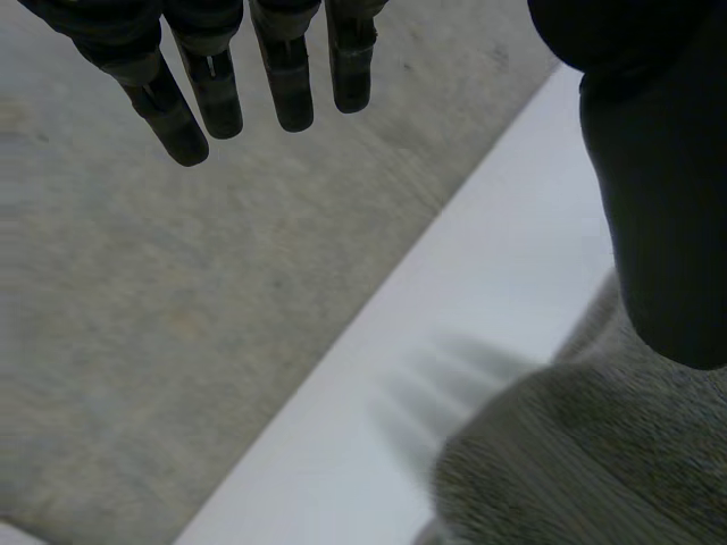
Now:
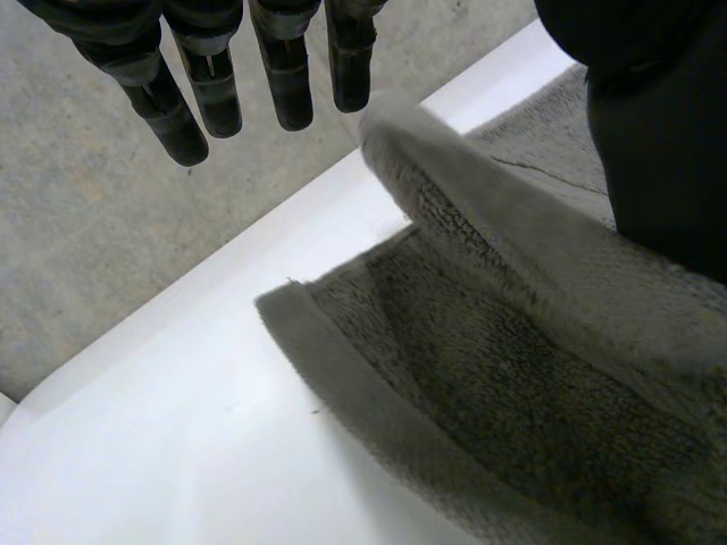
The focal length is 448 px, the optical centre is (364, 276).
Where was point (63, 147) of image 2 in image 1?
[150, 292]
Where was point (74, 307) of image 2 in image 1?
[185, 461]
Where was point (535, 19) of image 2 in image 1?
hidden
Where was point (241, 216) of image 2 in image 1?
[337, 316]
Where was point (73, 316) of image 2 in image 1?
[185, 471]
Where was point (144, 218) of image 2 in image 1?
[242, 345]
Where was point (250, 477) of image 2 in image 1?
out of view
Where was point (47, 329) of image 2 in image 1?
[161, 494]
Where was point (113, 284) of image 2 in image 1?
[221, 425]
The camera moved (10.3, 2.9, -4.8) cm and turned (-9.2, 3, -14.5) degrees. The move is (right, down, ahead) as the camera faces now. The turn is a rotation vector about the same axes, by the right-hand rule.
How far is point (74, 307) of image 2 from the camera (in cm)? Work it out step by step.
In image 1: (185, 461)
Lens distortion: small
With the camera's turn undone = (185, 461) rotated by (9.2, -3, 14.5) degrees = (135, 334)
Shift in x = 135 − 74 = 61 px
Pixels from centre = 135 − 364 = -229 px
Depth = (focal length × move right − pixels from centre × move ahead) ÷ shift = (448 × 10.3 − (-229) × (-4.8)) ÷ 61 = (4614.4 − 1099.2) ÷ 61 = 3515.2 ÷ 61 = 57.6 cm
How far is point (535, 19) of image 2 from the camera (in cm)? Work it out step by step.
In image 1: hidden, so can't triangulate
Estimated depth ≈ 63.8 cm
